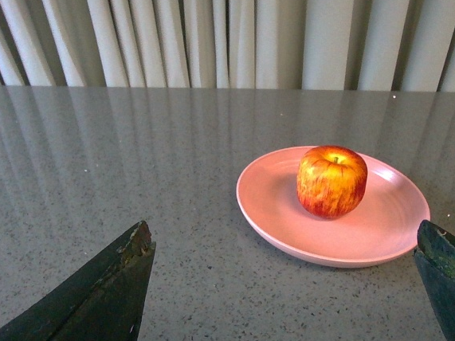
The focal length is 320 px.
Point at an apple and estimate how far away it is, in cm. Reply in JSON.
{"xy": [331, 181], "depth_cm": 29.1}
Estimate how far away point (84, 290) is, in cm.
6.8
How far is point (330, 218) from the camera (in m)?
0.327
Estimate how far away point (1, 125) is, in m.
0.539
